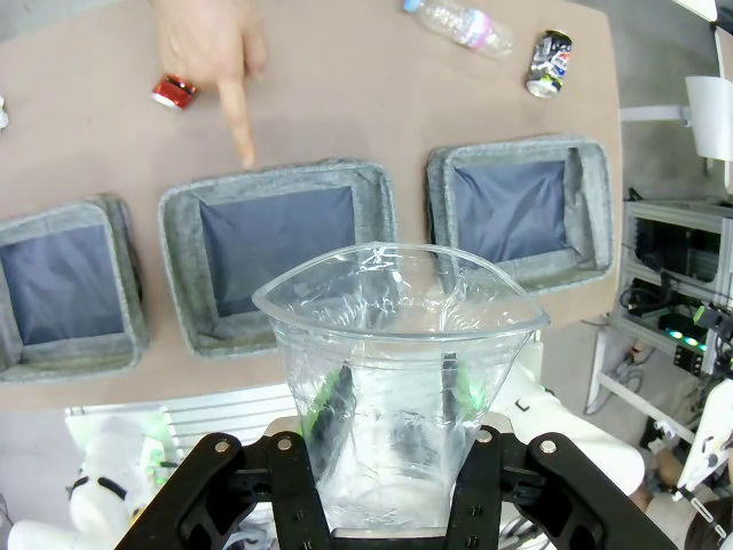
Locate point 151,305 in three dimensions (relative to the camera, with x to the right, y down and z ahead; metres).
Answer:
(-0.313, 0.033, 0.538)

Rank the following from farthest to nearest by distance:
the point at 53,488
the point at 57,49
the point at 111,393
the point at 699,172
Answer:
1. the point at 699,172
2. the point at 53,488
3. the point at 111,393
4. the point at 57,49

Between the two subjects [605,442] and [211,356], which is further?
[605,442]

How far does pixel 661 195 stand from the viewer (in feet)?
5.967

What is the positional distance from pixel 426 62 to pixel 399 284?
19.68 inches

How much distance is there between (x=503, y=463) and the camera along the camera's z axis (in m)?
0.100

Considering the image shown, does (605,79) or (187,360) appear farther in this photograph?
(605,79)

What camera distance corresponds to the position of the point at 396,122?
0.557 m

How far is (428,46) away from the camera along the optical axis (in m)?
0.537

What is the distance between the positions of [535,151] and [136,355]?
2.127 ft

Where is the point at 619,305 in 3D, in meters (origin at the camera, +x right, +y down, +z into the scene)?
(1.208, 0.114, 1.773)

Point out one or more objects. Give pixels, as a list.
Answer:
- clear plastic cup (401, 311)

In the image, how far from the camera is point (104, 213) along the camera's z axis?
1.365ft

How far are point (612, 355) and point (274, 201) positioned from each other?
2.075m

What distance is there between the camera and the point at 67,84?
424 millimetres

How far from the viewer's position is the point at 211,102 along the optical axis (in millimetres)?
490

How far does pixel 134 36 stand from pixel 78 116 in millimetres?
135

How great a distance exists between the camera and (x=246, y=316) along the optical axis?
0.571m
